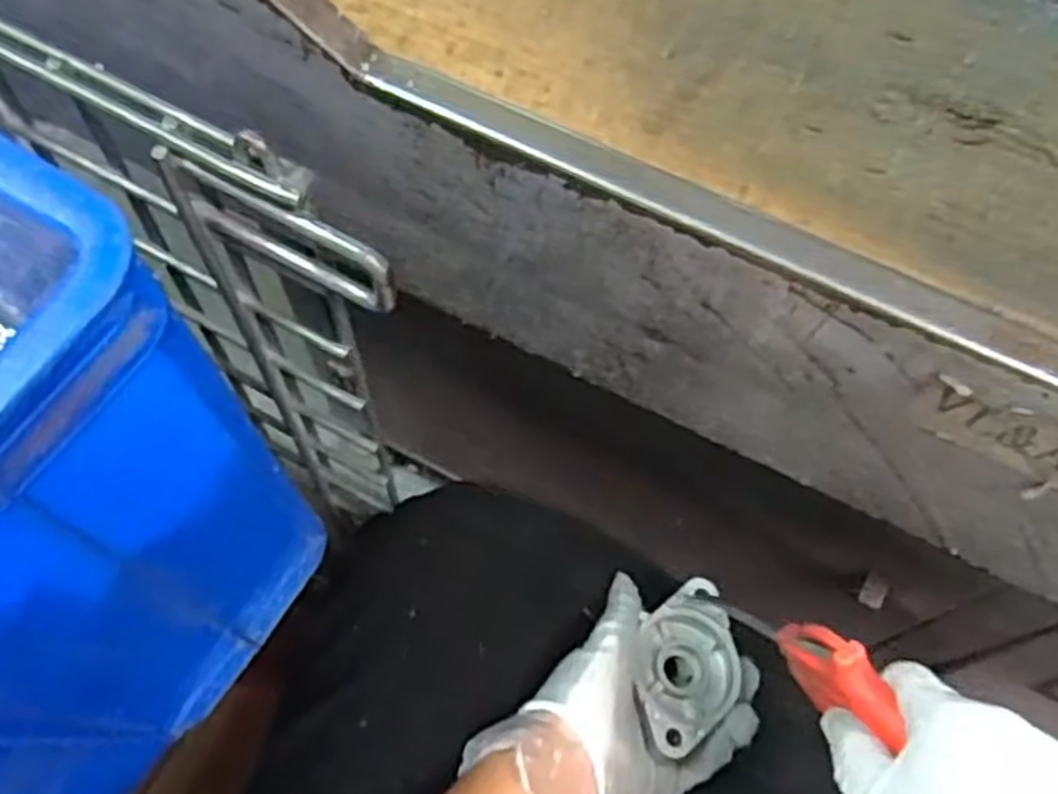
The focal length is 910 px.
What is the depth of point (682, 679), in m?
0.501
